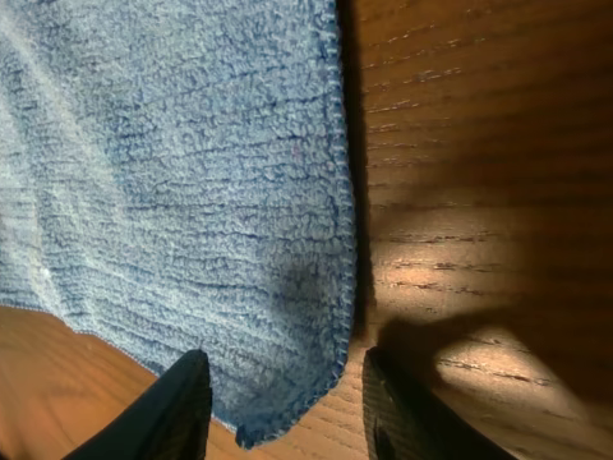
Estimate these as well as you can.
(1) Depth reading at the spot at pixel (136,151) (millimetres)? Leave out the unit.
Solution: 121
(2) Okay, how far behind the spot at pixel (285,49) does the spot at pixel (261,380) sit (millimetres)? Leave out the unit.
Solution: 31
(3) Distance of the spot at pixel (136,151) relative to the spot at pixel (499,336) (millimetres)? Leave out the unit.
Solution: 106
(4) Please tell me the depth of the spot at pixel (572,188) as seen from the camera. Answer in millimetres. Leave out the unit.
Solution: 64
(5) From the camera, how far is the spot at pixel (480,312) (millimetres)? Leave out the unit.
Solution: 78
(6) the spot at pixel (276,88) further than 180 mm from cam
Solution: No.
